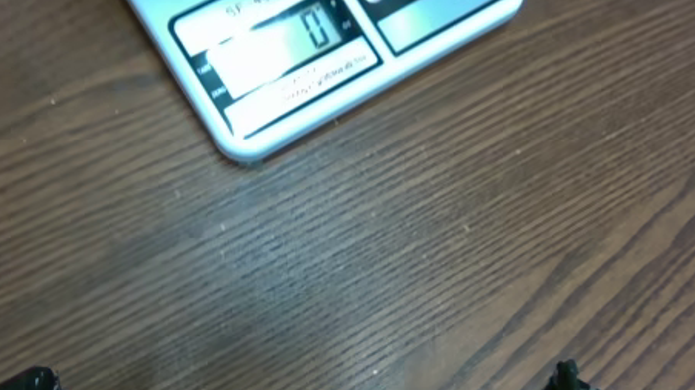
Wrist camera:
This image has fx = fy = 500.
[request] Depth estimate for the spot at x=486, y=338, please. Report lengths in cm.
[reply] approximately 19.6 cm
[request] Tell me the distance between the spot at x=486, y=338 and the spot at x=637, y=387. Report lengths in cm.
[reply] approximately 6.3 cm
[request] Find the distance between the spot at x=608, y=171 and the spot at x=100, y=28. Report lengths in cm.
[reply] approximately 22.7 cm
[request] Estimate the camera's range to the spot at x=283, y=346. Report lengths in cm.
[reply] approximately 18.3 cm
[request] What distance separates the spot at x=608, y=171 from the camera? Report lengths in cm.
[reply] approximately 22.5 cm
